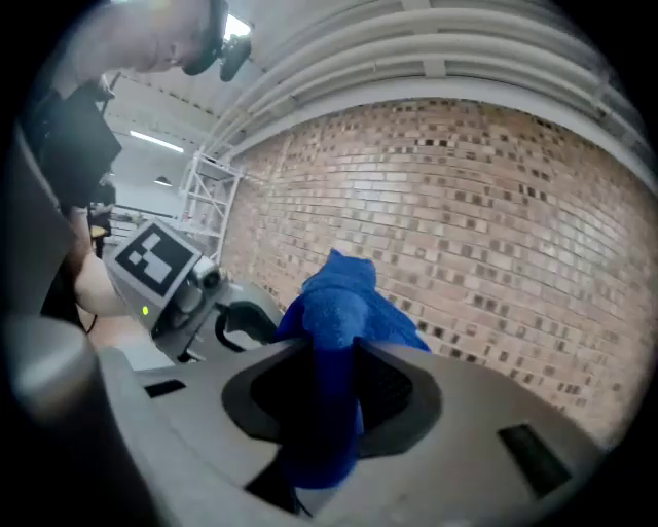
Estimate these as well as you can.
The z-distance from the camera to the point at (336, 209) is 36.2 inches.
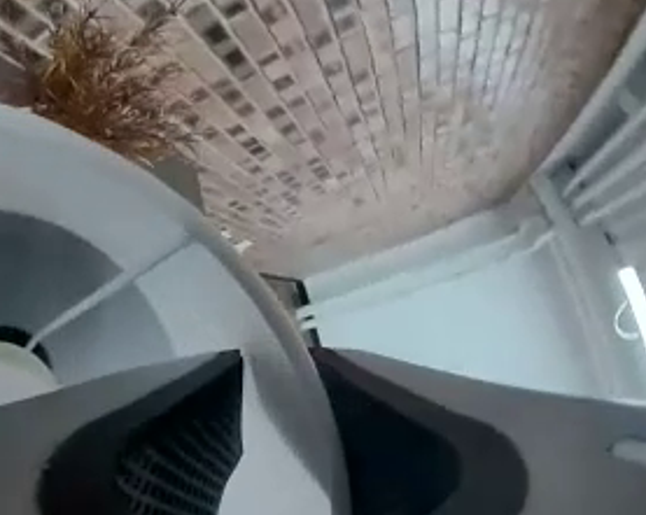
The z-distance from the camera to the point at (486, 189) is 99.3 inches.
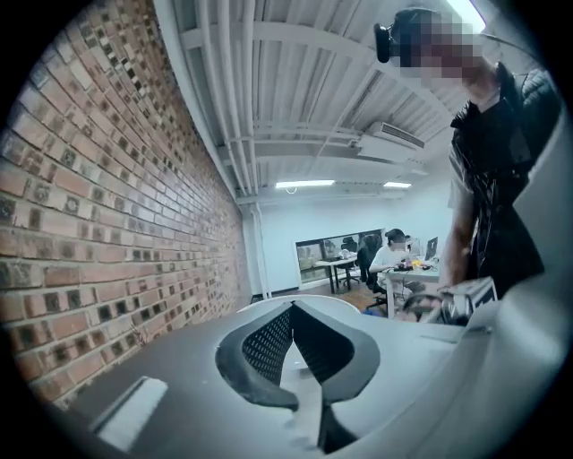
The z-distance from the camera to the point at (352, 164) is 107.6 inches.
